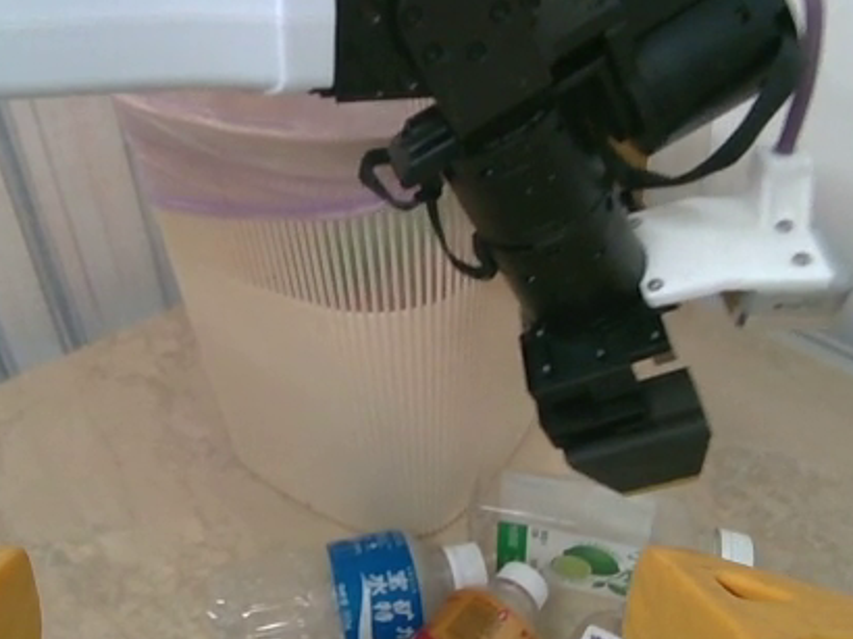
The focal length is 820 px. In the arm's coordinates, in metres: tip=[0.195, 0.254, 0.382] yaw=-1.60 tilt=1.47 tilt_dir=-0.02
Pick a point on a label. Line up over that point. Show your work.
Label: at (379, 596)
Where the gripper would land: below the image
Offset right in the image ≈ -0.005 m
Offset up in the image ≈ 0.229 m
Image right, in the arm's axes = (cos(yaw), sin(yaw)) = (cos(-1.60), sin(-1.60)) = (-0.029, -1.000)
Image up, in the arm's axes = (-sin(yaw), cos(yaw)) = (1.000, -0.029)
Move = offset right × image right + offset up × image up = -0.005 × (-0.029, -1.000) + 0.229 × (1.000, -0.029) = (0.229, -0.002) m
Target = tip + move = (0.195, 0.254) + (0.229, -0.002) = (0.424, 0.252) m
Length of the move = √(0.229² + (-0.002)²) = 0.229 m
Lined up before moving (within 0.02 m)? 0.229 ≥ 0.02, so no
